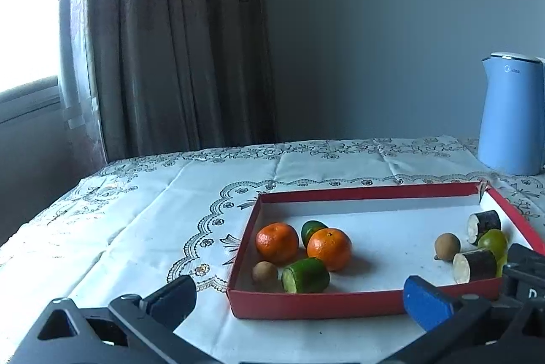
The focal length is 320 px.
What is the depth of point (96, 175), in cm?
64.4
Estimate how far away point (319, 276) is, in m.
0.26
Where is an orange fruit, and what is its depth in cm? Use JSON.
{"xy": [329, 245], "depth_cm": 28.9}
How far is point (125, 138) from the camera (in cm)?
78.6
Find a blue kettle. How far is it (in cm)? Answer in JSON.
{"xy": [514, 142], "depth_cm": 47.8}
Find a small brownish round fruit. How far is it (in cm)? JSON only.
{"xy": [446, 245], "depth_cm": 29.2}
